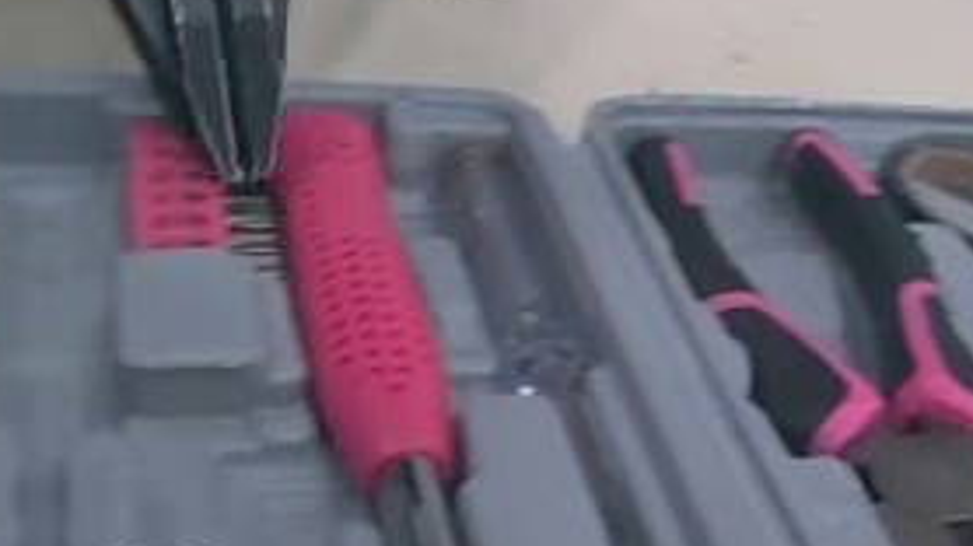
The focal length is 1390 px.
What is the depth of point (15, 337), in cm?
22.4
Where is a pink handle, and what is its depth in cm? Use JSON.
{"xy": [362, 309], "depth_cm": 22.9}
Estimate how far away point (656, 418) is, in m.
0.226
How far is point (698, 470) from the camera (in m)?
0.219
